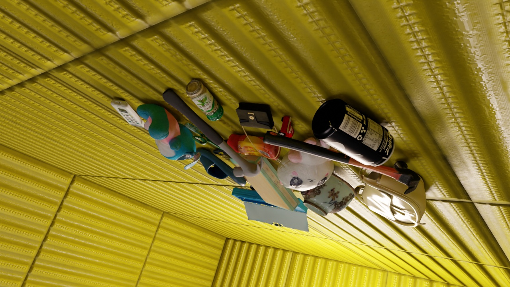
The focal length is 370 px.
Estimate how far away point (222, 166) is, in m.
1.101
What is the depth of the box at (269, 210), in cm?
122.5
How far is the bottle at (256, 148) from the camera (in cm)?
92.8
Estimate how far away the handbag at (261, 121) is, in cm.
82.2
